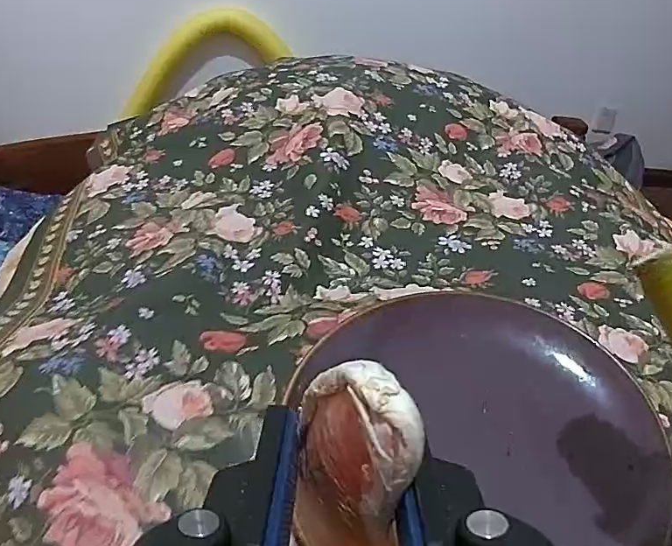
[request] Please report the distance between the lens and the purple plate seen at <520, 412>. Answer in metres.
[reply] 0.258
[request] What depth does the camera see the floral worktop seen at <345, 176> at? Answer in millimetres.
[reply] 471
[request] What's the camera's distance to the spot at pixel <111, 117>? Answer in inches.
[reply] 53.5
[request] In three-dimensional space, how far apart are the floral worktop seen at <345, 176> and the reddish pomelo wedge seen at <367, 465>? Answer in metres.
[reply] 0.400
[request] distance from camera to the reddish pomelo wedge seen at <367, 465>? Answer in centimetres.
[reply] 9.0
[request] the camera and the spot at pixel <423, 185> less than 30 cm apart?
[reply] No
